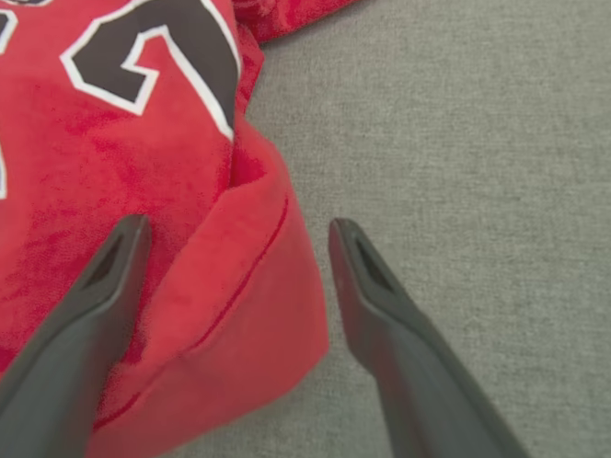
What's the distance from my viewpoint to pixel (586, 44), in millimetres? 194
Say the depth of pixel (340, 179). (Unit: millimetres) 171
Estimate, in the real 3D scene, the distance from pixel (586, 44) to pixel (558, 156). (Unit: millimetres) 59
Pixel (558, 156) nearer to the lens than pixel (169, 13)? Yes or no? No
I'd like to know the distance between pixel (130, 202) and pixel (340, 179). (Unit: millimetres) 92
In this image, which is closer: pixel (589, 282) or pixel (130, 202)? pixel (130, 202)
How far would I have to move to get from pixel (169, 13) to pixel (589, 282) in a straight line, in millimetres? 145
